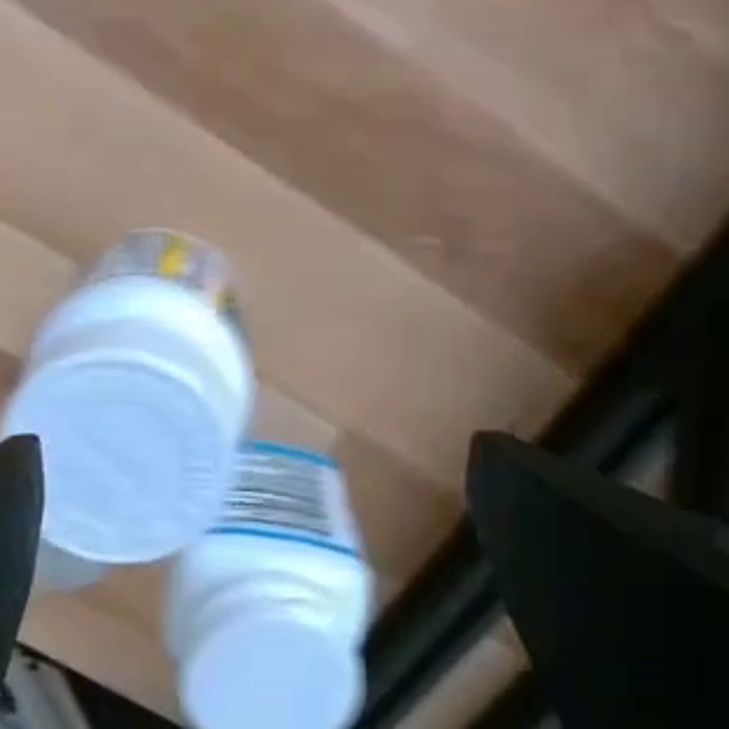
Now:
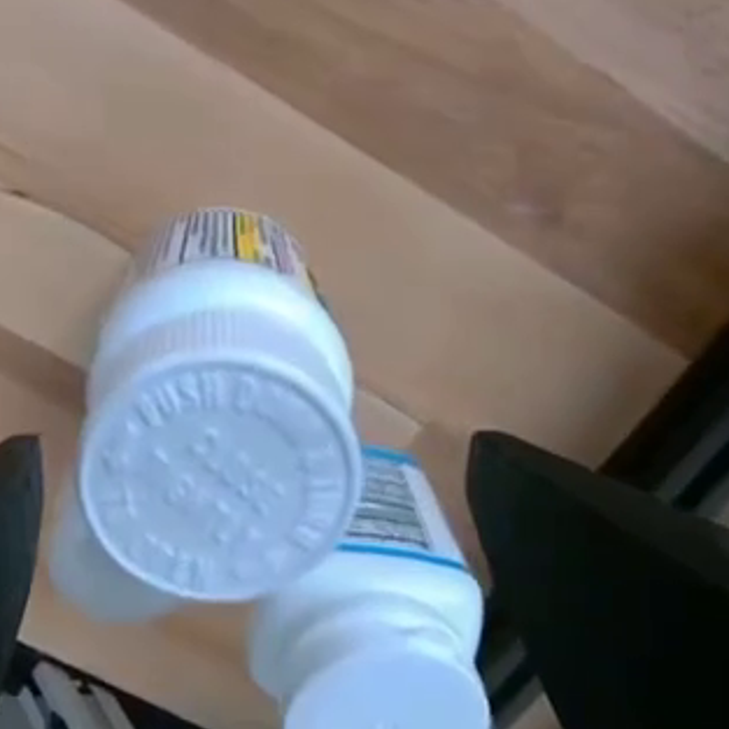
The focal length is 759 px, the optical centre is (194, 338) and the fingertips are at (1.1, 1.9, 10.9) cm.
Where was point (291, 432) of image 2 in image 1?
[176, 420]
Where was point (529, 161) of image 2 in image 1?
[439, 201]
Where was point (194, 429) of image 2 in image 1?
[98, 418]
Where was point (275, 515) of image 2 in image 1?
[161, 492]
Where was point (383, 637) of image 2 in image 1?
[268, 605]
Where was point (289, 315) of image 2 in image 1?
[190, 326]
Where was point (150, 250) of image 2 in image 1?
[96, 265]
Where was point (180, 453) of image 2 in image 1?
[86, 437]
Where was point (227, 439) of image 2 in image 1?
[124, 427]
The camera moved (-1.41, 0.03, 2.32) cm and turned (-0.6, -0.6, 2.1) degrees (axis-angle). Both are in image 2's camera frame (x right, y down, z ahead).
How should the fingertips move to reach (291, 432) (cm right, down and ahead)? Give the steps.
Match in image 1: (176, 420)
Lens distortion: small
With the camera's turn undone = (176, 420) rotated by (0.6, 0.6, -2.1) degrees = (187, 412)
Shift in x = 187 - 291 = -104 px
Pixels from centre = 187 - 194 = -7 px
Depth = (focal length * move right - pixels from centre * move ahead) / shift = (759 * (-1.41) - (-7) * 2.32) / (-104) = (-1070.19 - (-16.24)) / (-104) = -1053.95 / (-104) = 10.1 cm
Right of the camera = (x - centre x) * depth / focal length = (291 - 194) * 10.1 / 759 = 1.3 cm
Down from the camera = (y - centre y) * depth / focal length = (432 - 338) * 10.1 / 759 = 1.3 cm
From the fingertips = (right, down, depth) - fingertips = (1.3, 1.3, 10.1) - (1.1, 1.9, 10.9) = (0.2, -0.6, -0.8) cm
Between the fingers? yes
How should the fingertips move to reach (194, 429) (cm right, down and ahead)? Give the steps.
Match in image 1: (98, 418)
Lens distortion: small
With the camera's turn undone = (98, 418) rotated by (0.6, 0.6, -2.1) degrees = (109, 413)
Shift in x = 109 - 194 = -85 px
Pixels from centre = 109 - 194 = -85 px
Depth = (focal length * move right - pixels from centre * move ahead) / shift = (759 * (-1.41) - (-85) * 2.32) / (-85) = (-1070.19 - (-197.2)) / (-85) = -872.99 / (-85) = 10.3 cm
Right of the camera = (x - centre x) * depth / focal length = (194 - 194) * 10.3 / 759 = 0.0 cm
Down from the camera = (y - centre y) * depth / focal length = (429 - 338) * 10.3 / 759 = 1.2 cm
From the fingertips = (right, down, depth) - fingertips = (0.0, 1.2, 10.3) - (1.1, 1.9, 10.9) = (-1.1, -0.7, -0.6) cm
Between the fingers? yes
